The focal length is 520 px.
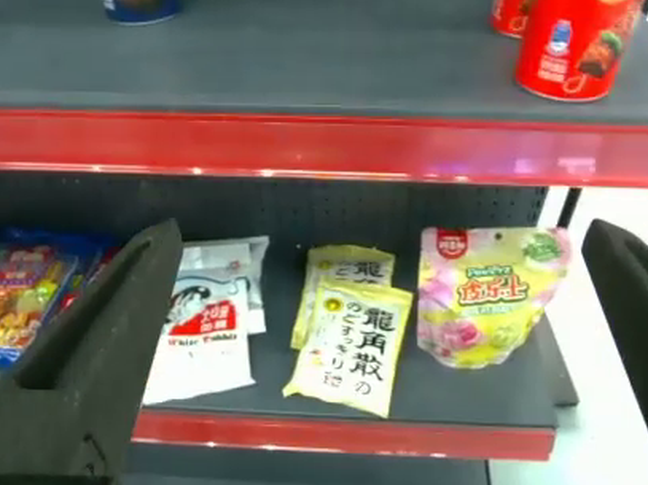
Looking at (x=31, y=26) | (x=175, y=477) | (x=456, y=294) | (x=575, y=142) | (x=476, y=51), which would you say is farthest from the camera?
(x=175, y=477)

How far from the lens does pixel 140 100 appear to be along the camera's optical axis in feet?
1.151

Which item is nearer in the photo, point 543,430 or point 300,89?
point 300,89

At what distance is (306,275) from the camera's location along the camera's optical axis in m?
0.803

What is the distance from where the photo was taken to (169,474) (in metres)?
0.999

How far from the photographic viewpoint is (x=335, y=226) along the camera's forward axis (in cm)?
82.1

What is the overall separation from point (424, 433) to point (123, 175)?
55.4 centimetres

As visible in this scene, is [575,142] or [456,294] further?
[456,294]

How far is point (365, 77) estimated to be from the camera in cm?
37.3

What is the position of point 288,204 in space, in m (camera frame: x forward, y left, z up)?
(0.799, 0.051, 0.056)

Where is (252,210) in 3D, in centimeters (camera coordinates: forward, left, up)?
(81.0, 10.7, 4.7)

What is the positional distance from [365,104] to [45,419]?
295mm

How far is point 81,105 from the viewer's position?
35.3cm

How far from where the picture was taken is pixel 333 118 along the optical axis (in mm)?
338

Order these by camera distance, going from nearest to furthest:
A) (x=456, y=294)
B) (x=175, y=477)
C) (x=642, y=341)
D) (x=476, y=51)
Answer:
(x=642, y=341)
(x=476, y=51)
(x=456, y=294)
(x=175, y=477)

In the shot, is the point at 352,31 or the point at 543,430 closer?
the point at 352,31

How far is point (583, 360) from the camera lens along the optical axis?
1.318 meters

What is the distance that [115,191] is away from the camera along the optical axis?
80.6 cm

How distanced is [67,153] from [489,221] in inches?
24.28

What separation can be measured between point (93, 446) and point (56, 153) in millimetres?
327

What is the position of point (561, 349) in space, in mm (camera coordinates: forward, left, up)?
(1337, -618, -278)

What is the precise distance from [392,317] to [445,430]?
16.5 centimetres

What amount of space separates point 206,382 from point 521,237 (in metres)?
0.420
